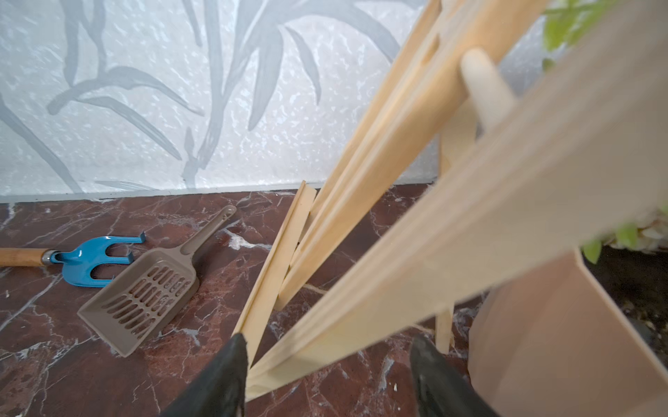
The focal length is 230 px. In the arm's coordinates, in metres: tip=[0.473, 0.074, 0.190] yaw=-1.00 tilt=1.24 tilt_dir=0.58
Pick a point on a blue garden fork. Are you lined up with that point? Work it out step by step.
Blue garden fork: at (80, 261)
Spot straight below the gripper: (331, 408)
Error right in the image ~ -0.335 m
Error up in the image ~ 0.139 m
Image right, in the arm's axes = (cos(yaw), sin(yaw)) = (cos(-1.00), sin(-1.00)) = (0.540, -0.841)
Image up, in the arm's axes = (-sin(yaw), cos(yaw)) = (0.841, 0.540)
Move = error right * image right + error up * image up = -0.335 * (0.540, -0.841) + 0.139 * (0.841, 0.540) = (-0.064, 0.357) m
New position = tip + move = (0.473, 0.074) + (-0.064, 0.357) = (0.409, 0.431) m
Length of the move = sqrt((-0.064)**2 + 0.357**2) = 0.363 m
Lined up (within 0.02 m)? 0.363 >= 0.02, so no
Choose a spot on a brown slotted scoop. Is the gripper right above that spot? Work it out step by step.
Brown slotted scoop: at (133, 307)
Spot straight below the gripper: (331, 408)
Error right in the image ~ -0.234 m
Error up in the image ~ 0.084 m
Image right, in the arm's axes = (cos(yaw), sin(yaw)) = (cos(-1.00), sin(-1.00)) = (0.540, -0.841)
Image up, in the arm's axes = (-sin(yaw), cos(yaw)) = (0.841, 0.540)
Move = error right * image right + error up * image up = -0.234 * (0.540, -0.841) + 0.084 * (0.841, 0.540) = (-0.056, 0.242) m
New position = tip + move = (0.473, 0.074) + (-0.056, 0.242) = (0.417, 0.316) m
Length of the move = sqrt((-0.056)**2 + 0.242**2) = 0.248 m
Lined up (within 0.02 m)? 0.248 >= 0.02, so no
